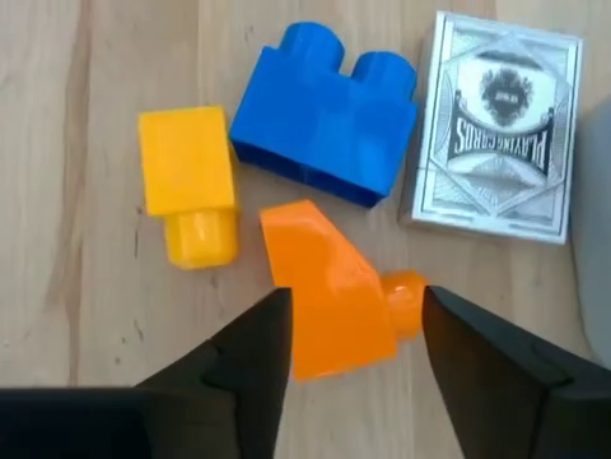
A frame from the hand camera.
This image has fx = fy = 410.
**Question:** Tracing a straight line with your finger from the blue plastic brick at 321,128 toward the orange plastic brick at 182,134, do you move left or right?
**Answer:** left

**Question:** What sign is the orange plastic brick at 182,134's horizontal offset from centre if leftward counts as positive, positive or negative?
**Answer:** positive

